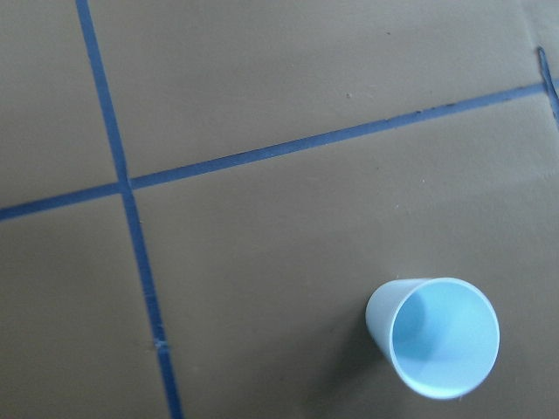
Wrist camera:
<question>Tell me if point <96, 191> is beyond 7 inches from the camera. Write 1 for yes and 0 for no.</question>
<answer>1</answer>
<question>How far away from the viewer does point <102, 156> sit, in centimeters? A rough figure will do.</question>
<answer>34 centimeters.</answer>
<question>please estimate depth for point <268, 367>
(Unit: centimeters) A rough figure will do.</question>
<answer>I'd estimate 34 centimeters.</answer>
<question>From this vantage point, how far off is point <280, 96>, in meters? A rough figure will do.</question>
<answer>Depth: 0.36 meters.</answer>
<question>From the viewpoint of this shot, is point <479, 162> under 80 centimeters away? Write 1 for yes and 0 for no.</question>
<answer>1</answer>
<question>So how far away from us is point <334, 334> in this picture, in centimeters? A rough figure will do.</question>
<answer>Around 35 centimeters.</answer>
